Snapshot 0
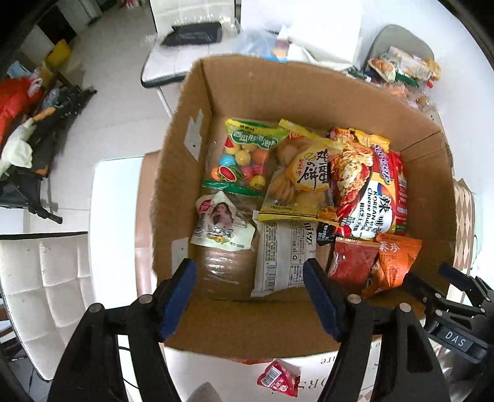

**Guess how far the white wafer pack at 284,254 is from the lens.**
approximately 0.199 m

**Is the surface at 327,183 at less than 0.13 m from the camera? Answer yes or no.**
no

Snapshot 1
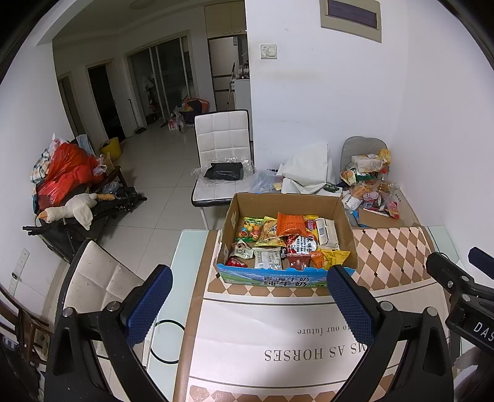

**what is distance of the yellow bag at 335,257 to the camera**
approximately 0.414 m

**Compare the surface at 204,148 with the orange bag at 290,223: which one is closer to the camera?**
the orange bag at 290,223

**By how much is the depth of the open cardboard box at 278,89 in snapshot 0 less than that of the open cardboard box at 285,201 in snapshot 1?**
0.409 m

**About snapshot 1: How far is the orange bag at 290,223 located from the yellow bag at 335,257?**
approximately 0.159 m

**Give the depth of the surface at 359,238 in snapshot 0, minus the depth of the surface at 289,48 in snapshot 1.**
-0.506 m

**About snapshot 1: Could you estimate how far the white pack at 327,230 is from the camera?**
approximately 0.519 m

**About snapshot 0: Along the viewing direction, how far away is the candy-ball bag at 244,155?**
approximately 0.197 m

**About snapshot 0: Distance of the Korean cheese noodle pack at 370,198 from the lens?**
approximately 0.195 m

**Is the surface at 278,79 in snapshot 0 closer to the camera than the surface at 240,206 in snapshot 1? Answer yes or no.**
yes

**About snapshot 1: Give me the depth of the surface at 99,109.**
approximately 2.536 m

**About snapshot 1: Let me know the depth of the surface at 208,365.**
approximately 0.332 m

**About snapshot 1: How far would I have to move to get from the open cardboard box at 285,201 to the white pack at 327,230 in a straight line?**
approximately 0.157 m

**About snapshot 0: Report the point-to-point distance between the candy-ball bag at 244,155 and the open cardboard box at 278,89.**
approximately 0.082 m

